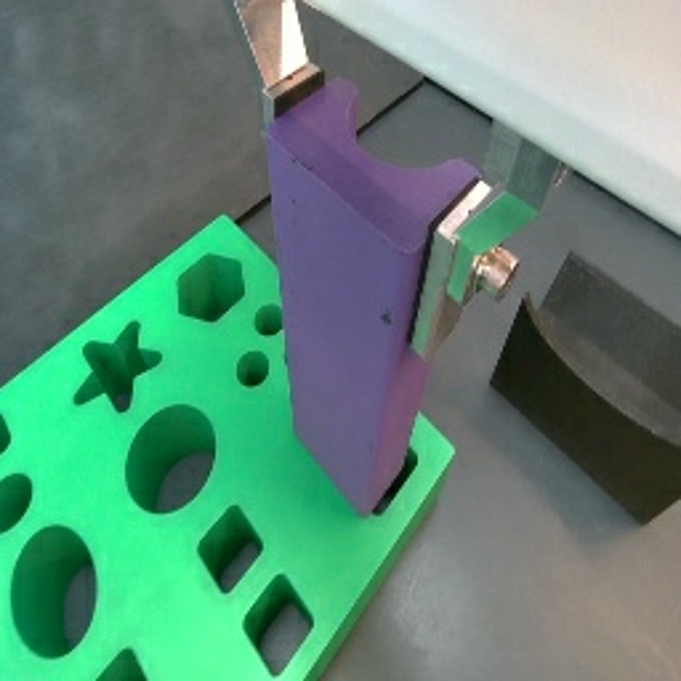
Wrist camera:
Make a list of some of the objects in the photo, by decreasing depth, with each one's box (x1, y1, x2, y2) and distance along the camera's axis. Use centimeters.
1. black curved block: [492, 255, 681, 524]; 31.8 cm
2. green shape sorting board: [0, 218, 452, 681]; 22.4 cm

